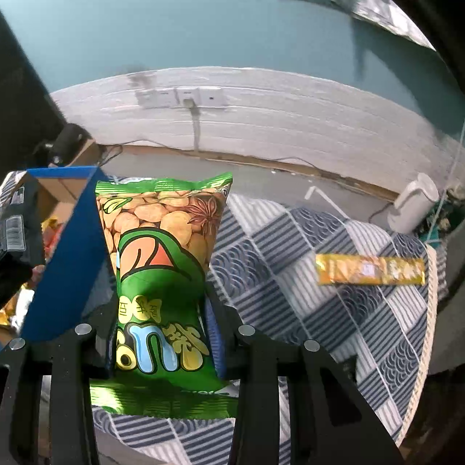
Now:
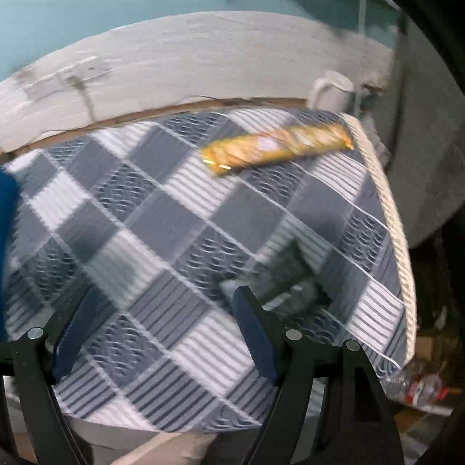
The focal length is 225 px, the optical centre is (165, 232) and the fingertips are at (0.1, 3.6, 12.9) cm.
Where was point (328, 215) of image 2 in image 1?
[384, 339]
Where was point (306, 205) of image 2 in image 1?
[373, 327]
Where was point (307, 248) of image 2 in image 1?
[359, 363]
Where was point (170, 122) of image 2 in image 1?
[297, 213]
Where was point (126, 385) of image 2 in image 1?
[184, 432]
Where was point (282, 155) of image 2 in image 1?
[374, 281]
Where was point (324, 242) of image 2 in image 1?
[372, 361]
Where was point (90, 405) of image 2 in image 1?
[144, 440]
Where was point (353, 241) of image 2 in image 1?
[392, 365]
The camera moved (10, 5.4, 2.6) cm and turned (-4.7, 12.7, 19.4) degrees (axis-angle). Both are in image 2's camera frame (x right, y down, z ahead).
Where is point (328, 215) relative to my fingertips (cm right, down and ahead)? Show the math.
In image 1: (384, 339)
Lens distortion: too large to triangulate
Estimated depth ≈ 23.4 cm
Right of the camera ≈ 21.0 cm
Down from the camera ≈ -2.2 cm
From the fingertips = (right, down, depth) − fingertips = (21.0, -2.2, 23.4) − (0.1, 3.6, 12.9) = (20.9, -5.8, 10.5) cm
Between the fingers? no
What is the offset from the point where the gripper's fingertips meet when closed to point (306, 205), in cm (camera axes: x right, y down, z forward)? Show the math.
In image 1: (373, 327)
Lens distortion: too large to triangulate
Estimated depth ≈ 24.7 cm
Right of the camera ≈ 18.2 cm
Down from the camera ≈ -3.5 cm
From the fingertips = (right, down, depth) − fingertips = (18.2, -3.5, 24.7) − (0.1, 3.6, 12.9) = (18.1, -7.1, 11.8) cm
Between the fingers? no
